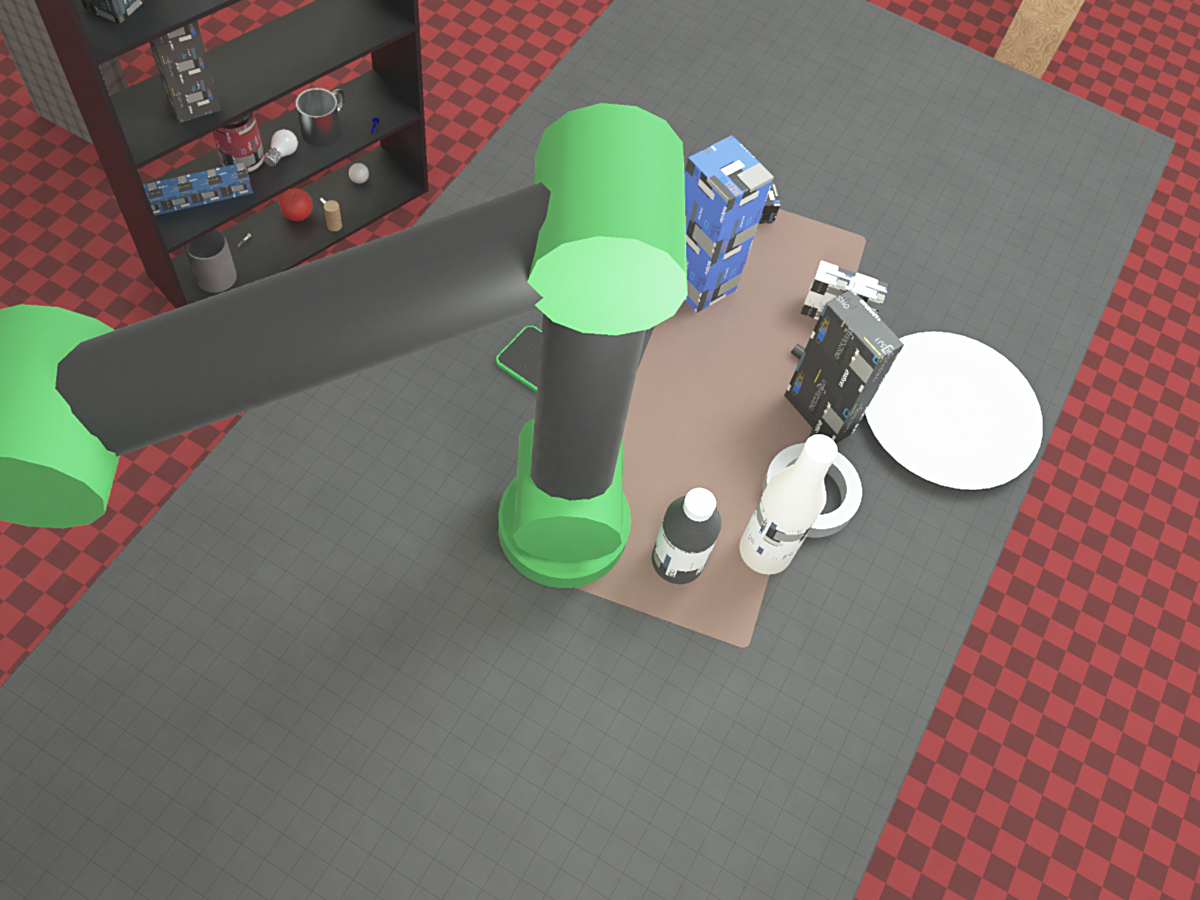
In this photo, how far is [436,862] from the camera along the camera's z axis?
1062 mm

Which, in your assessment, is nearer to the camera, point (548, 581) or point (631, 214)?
point (631, 214)

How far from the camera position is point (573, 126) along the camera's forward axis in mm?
775

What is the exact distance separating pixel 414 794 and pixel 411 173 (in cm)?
170.3

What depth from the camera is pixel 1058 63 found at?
290.2 cm

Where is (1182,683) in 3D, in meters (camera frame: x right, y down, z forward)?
(1.085, 0.435, 2.092)

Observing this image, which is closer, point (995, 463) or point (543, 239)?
point (543, 239)

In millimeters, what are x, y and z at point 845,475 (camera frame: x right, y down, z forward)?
(280, 29, 1282)

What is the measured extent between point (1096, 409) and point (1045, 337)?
3.468 feet

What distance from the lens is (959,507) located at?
1305mm

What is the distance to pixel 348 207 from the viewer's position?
2437mm

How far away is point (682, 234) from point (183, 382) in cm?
35.0

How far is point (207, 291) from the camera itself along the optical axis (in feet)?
7.534

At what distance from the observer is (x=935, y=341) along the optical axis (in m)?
1.400

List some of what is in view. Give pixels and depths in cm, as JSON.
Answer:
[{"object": "bottle", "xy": [788, 509], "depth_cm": 111.3}]

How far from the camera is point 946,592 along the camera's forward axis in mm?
1250

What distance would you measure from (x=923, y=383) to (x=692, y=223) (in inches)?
13.78

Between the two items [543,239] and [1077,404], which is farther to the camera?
[1077,404]
